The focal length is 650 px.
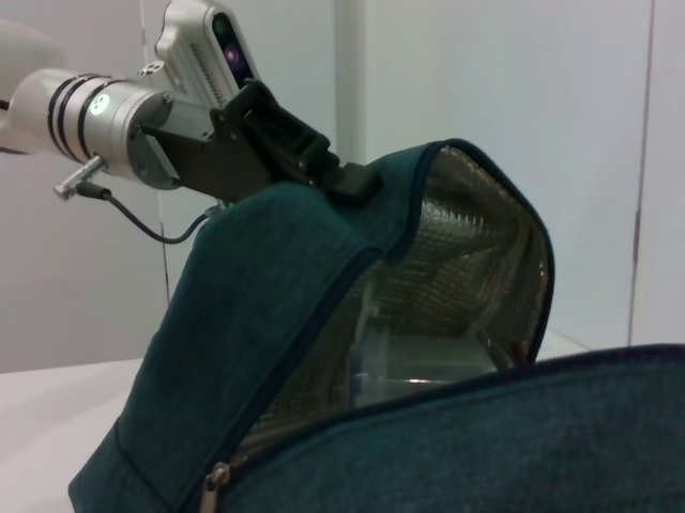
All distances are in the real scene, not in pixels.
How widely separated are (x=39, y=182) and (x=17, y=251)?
16.2 centimetres

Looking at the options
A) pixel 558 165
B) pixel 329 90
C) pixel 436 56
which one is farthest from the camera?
pixel 329 90

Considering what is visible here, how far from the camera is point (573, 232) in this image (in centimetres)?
61.0

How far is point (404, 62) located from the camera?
898 millimetres

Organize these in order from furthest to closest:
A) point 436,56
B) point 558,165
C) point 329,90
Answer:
point 329,90, point 436,56, point 558,165

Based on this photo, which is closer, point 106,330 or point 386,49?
point 386,49

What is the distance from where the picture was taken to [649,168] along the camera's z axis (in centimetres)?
51.7

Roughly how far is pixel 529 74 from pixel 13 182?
113.7 cm

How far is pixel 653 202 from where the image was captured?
519mm

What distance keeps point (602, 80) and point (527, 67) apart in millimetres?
106

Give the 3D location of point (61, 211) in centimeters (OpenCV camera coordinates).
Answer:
(-61.2, -10.1, 138.9)

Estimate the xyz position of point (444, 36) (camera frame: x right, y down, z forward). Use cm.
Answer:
(11.4, -26.7, 78.3)

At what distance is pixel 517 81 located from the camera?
660mm

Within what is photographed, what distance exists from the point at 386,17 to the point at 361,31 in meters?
0.102

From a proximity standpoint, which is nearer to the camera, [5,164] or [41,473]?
[41,473]

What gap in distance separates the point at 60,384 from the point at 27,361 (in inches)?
38.07

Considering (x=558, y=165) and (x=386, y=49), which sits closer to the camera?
(x=558, y=165)

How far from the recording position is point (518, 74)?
65.6 cm

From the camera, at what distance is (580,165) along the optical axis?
0.589 meters

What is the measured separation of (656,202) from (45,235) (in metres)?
1.257

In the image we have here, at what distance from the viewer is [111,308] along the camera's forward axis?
1456 mm

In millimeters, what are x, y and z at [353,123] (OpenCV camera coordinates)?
(7, -233, 1112)

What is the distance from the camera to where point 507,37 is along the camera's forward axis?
0.666m
